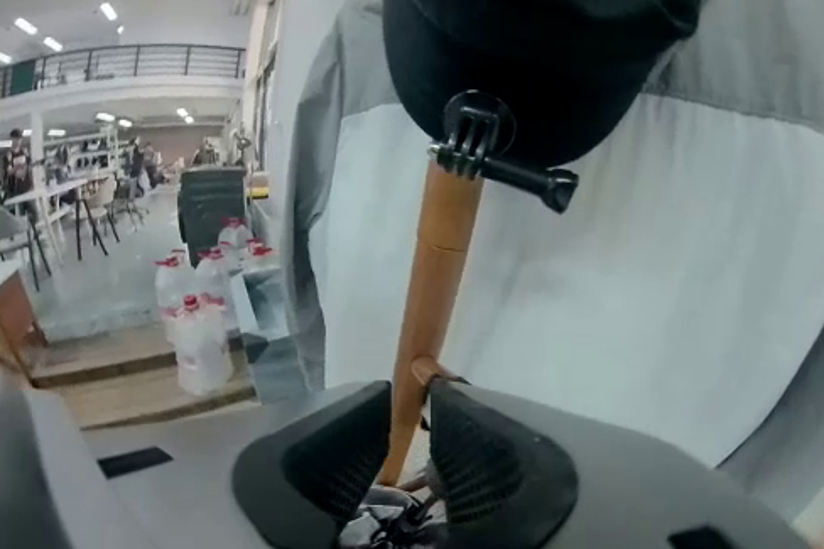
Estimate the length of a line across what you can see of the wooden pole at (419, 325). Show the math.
Physical size ≈ 2.6 cm
Edges: (403, 322), (446, 330)
Size in the image = √((446 - 403)² + (330 - 322)²) = 44 px
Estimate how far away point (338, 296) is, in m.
0.240
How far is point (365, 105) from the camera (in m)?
0.192
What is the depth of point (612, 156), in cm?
11.3
